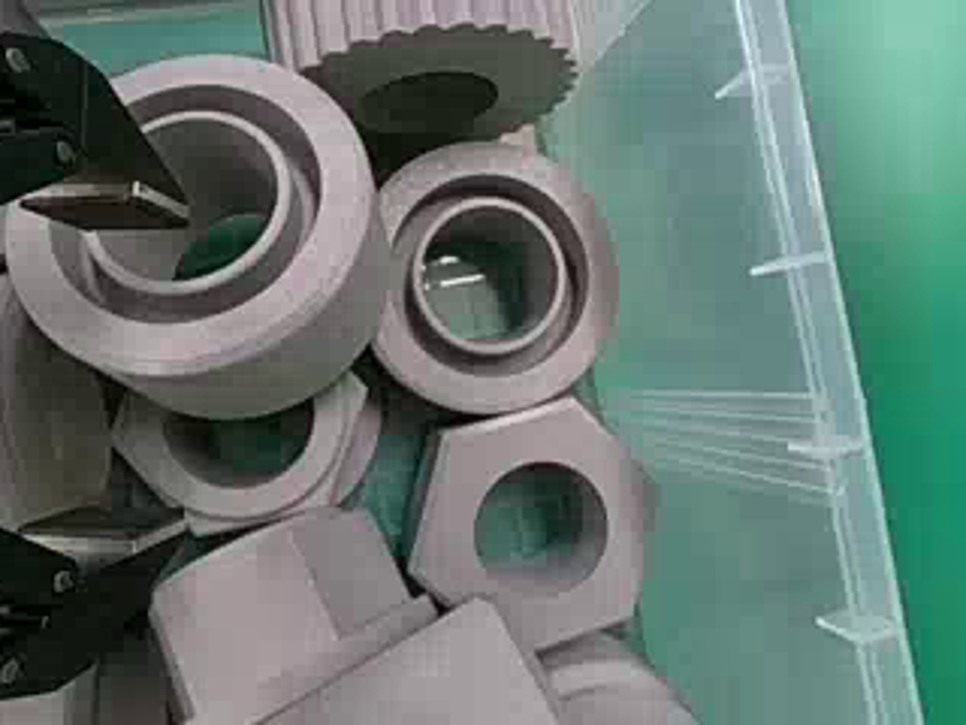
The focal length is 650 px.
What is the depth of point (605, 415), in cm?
28.2
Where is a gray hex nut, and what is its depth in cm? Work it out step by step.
Location: (562, 596)
Endpoints: (421, 514), (644, 530)
Size in pixels = √((644 - 421)² + (530 - 514)²) = 224 px
Physical size ≈ 8.2 cm
Depth = focal length × physical size / size in pixels = 650 × 8.2 / 224 = 23.8 cm
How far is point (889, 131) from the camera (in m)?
0.35
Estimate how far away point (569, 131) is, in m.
0.27
